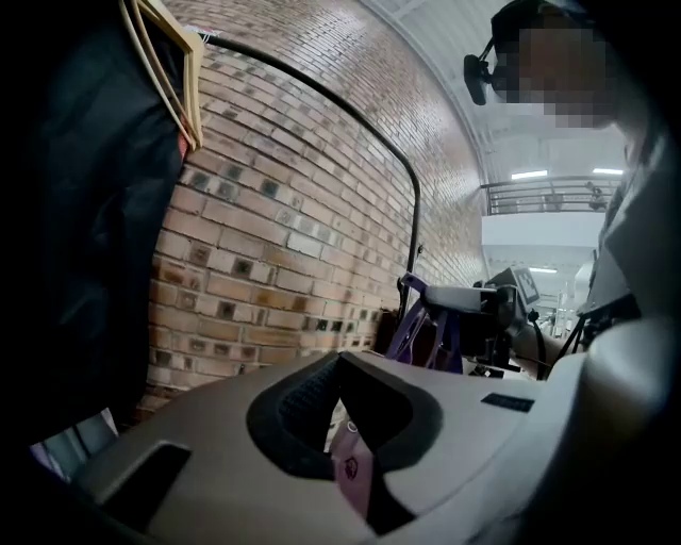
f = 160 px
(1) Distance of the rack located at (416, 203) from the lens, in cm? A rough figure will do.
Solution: The rack located at (416, 203) sits about 50cm away.
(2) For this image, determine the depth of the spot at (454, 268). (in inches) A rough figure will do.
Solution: That's 58in.
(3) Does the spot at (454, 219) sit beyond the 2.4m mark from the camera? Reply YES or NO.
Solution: NO
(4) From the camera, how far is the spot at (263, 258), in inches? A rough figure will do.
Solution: Its depth is about 17in.
